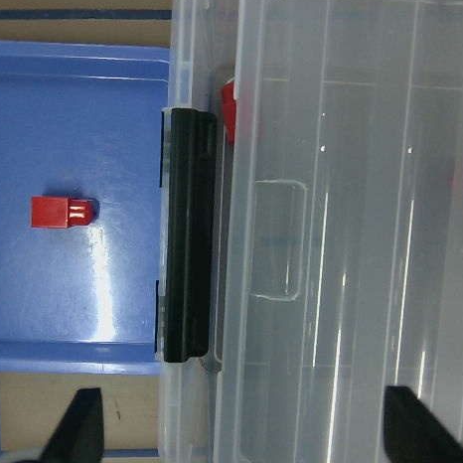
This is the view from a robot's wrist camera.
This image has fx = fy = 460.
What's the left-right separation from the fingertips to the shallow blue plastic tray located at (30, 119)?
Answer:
Left: 0.200 metres.
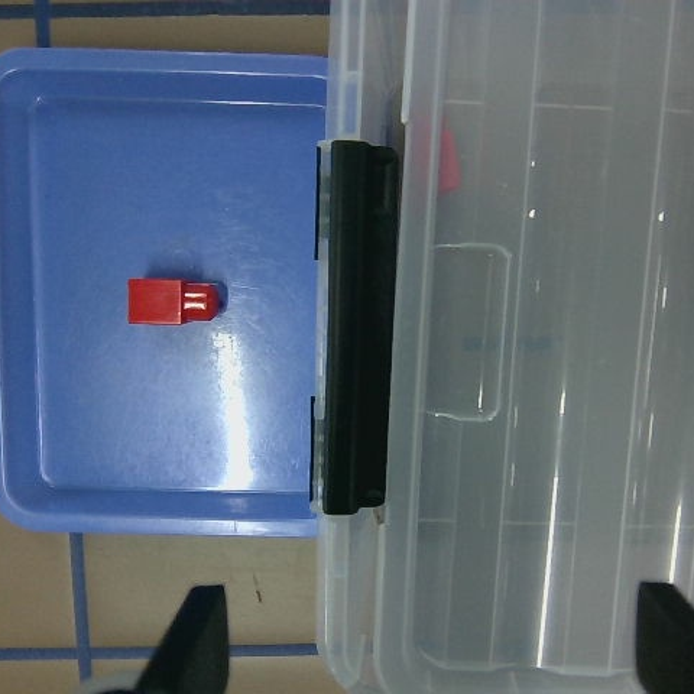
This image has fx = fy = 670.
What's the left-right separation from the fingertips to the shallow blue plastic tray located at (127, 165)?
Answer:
Left: 0.194 metres.
